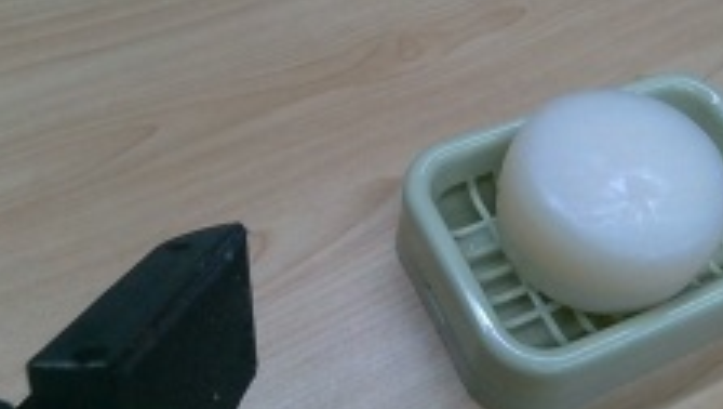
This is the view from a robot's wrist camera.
The extra depth of the spot at 205,202 over the spot at 659,118 is 2.0 inches.
From the look of it, the spot at 306,228 is 9.6 inches from the camera.
From the viewpoint of this photo, the spot at 530,131 is 8.0 inches away.
Going straight from the spot at 306,228 to the spot at 530,131 covers 3.3 inches.
The distance of the spot at 588,355 from the spot at 585,345 is about 0.1 inches.
The depth of the spot at 260,170 is 10.2 inches.
From the spot at 659,118 to the spot at 205,202 it is 6.0 inches.
The image puts the spot at 585,345 at a depth of 7.2 inches.
